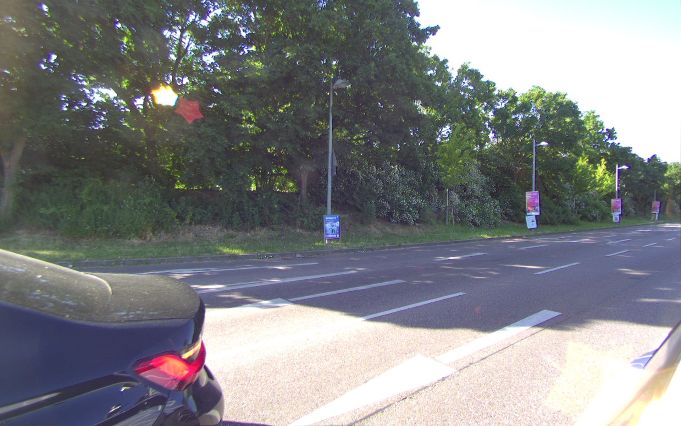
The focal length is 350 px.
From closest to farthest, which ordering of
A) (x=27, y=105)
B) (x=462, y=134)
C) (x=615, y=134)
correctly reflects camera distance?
(x=27, y=105)
(x=462, y=134)
(x=615, y=134)

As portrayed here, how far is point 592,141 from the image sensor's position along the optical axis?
48893mm

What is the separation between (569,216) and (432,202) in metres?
16.9

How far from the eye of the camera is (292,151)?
13994mm

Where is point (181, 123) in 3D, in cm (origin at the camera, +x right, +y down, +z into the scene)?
(-509, -273, 1161)

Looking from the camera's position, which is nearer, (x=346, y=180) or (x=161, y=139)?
(x=161, y=139)

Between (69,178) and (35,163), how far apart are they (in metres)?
3.46

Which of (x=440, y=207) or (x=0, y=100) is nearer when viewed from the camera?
(x=0, y=100)

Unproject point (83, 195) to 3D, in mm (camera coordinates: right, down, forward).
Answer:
(-8678, -434, 12100)

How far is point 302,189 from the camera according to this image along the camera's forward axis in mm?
16713

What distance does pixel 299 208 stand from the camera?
16136 mm

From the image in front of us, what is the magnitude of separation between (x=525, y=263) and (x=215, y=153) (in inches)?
411

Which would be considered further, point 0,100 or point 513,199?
point 513,199

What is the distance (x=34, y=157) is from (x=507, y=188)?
3150 cm

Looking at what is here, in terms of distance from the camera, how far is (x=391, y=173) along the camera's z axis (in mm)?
21908

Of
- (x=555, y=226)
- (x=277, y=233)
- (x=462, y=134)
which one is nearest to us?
(x=277, y=233)

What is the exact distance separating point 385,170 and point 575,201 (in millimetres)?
30588

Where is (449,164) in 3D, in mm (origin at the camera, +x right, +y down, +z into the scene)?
(7392, -2765, 22987)

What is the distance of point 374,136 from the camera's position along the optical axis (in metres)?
14.8

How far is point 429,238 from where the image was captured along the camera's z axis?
16.6 metres

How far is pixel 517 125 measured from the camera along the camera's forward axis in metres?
28.0

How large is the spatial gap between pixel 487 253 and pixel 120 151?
15172mm

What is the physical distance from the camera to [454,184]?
1025 inches
